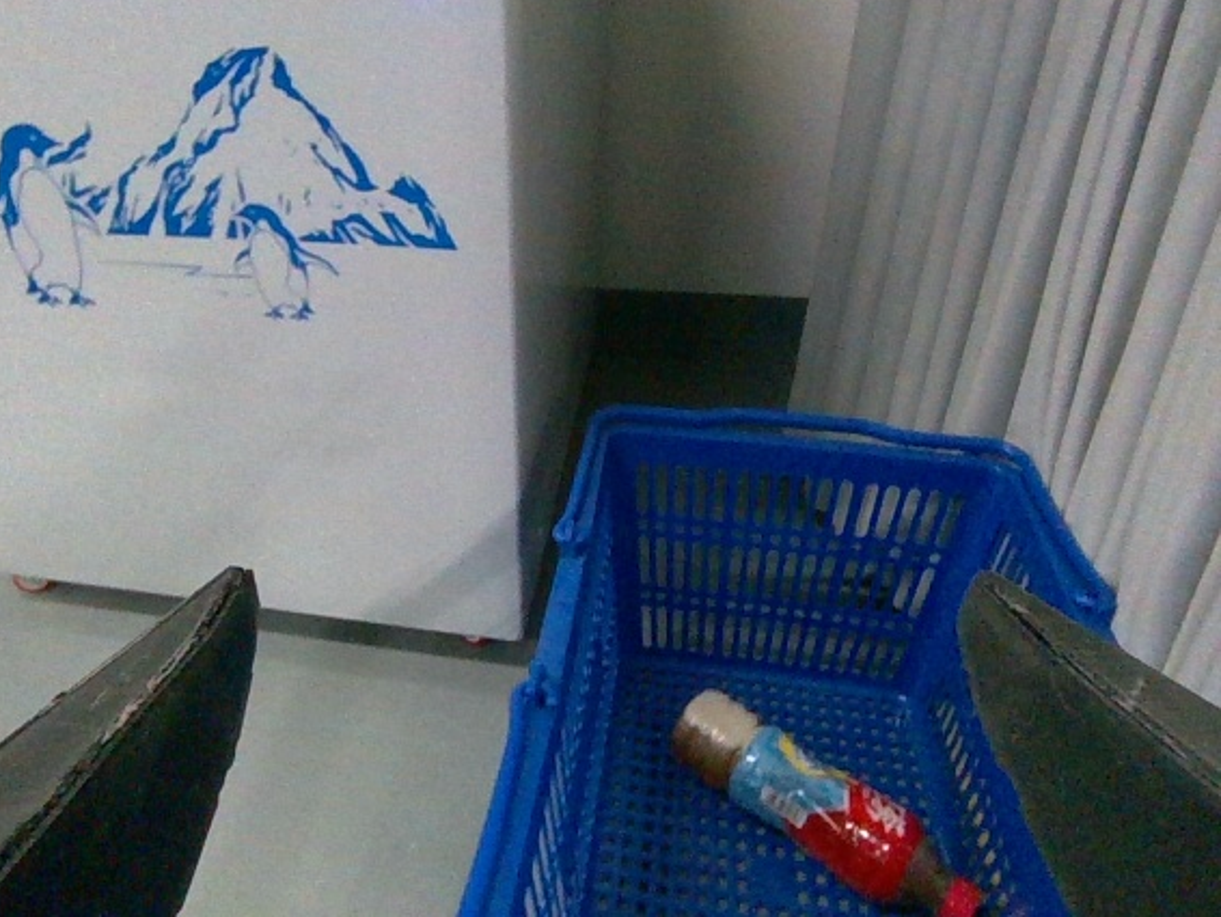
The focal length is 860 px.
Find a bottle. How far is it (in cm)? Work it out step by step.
Pixel: (859, 831)
Endpoints: (807, 851), (855, 779)
Span in the image = √((855 − 807)² + (851 − 779)²) = 87 px
Actual span ≈ 5.9 cm
Distance from the camera = focal length × actual span ÷ span in the image = 860 × 5.9 ÷ 87 = 58.3 cm
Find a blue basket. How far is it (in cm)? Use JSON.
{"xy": [782, 562], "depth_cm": 68.9}
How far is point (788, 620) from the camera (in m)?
0.705
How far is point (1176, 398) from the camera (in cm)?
46.4
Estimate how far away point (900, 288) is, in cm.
78.6
